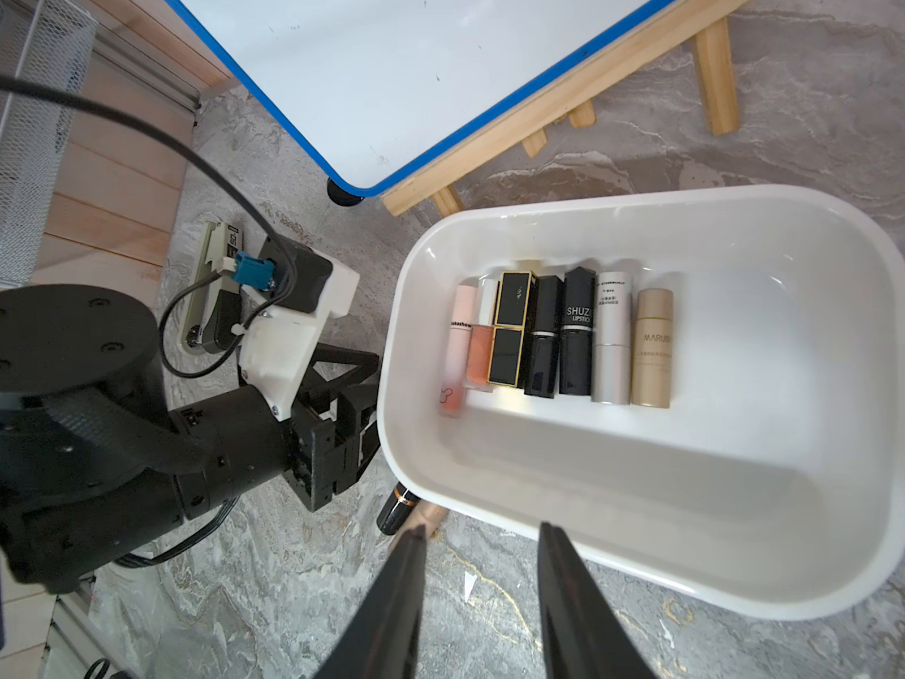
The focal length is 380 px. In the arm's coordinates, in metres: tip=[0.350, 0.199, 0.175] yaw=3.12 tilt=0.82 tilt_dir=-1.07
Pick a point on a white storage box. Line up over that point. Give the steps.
White storage box: pixel (742, 496)
Where the gripper would land: (506, 553)
Gap right in the image ≈ 0.063 m
Gap up in the image ≈ -0.002 m
Image right, in the arm's axes = (cos(yaw), sin(yaw)) = (cos(3.12), sin(3.12)) = (-1.000, 0.022)
Image up, in the arm's axes = (-sin(yaw), cos(yaw)) = (-0.022, -1.000)
Move = gap right * image right + gap up * image up = 0.063 * (-1.000, 0.022) + (-0.002) * (-0.022, -1.000) = (-0.063, 0.003) m
Goal = tip + move = (0.350, 0.199) + (-0.063, 0.003) = (0.287, 0.202) m
Length of the move = sqrt((-0.063)^2 + 0.003^2) = 0.063 m
Lined up before moving (within 0.02 m)? 0.063 >= 0.02, so no
